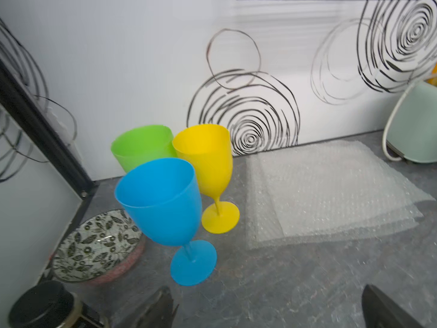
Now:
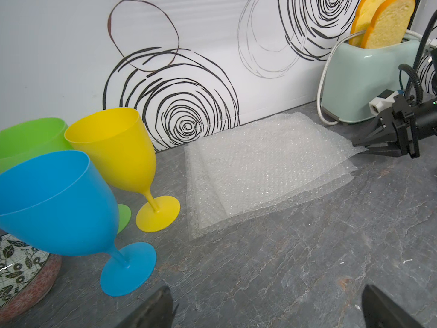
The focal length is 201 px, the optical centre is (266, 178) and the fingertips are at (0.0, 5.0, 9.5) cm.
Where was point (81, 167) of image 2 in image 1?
[188, 177]
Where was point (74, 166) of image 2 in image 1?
[182, 175]
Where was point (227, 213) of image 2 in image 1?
[283, 232]
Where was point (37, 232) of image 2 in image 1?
[151, 225]
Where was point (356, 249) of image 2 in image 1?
[415, 303]
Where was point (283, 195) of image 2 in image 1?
[339, 226]
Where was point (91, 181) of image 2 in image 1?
[193, 190]
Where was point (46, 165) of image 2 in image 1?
[160, 168]
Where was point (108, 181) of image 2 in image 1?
[199, 189]
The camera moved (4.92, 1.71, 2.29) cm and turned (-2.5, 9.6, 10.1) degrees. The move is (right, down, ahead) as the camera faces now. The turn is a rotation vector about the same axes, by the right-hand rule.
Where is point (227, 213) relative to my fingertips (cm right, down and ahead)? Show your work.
Match in image 1: (283, 232)
Lens distortion: small
Corrected for the turn = (283, 232) rotated by (2.5, -9.6, -10.1) degrees = (258, 222)
Disparity in x = 258 − 227 = 31 px
Pixels from centre = 258 − 266 = -8 px
Depth = (focal length × move right − pixels from centre × move ahead) / disparity = (201 × 4.92 − (-8) × 2.29) / 31 = (988.92 − (-18.32)) / 31 = 1007.24 / 31 = 32.5 cm
Right of the camera ≈ -6.3 cm
Down from the camera ≈ 5.3 cm
From the fingertips = (right, down, depth) − fingertips = (-6.3, 5.3, 32.5) − (0.0, 5.0, 9.5) = (-6.3, 0.3, 23.0) cm
Between the fingers? no
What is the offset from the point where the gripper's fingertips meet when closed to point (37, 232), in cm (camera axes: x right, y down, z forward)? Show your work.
Match in image 1: (151, 225)
Lens distortion: small
Corrected for the turn = (151, 225) rotated by (2.5, -9.6, -10.1) degrees = (114, 245)
Disparity in x = 114 − 37 = 77 px
Pixels from centre = 114 − 266 = -152 px
Depth = (focal length × move right − pixels from centre × move ahead) / disparity = (201 × 4.92 − (-152) × 2.29) / 77 = (988.92 − (-348.08)) / 77 = 1337 / 77 = 17.4 cm
Right of the camera ≈ -19.9 cm
Down from the camera ≈ 4.4 cm
From the fingertips = (right, down, depth) − fingertips = (-19.9, 4.4, 17.4) − (0.0, 5.0, 9.5) = (-19.9, -0.6, 7.9) cm
Between the fingers? no
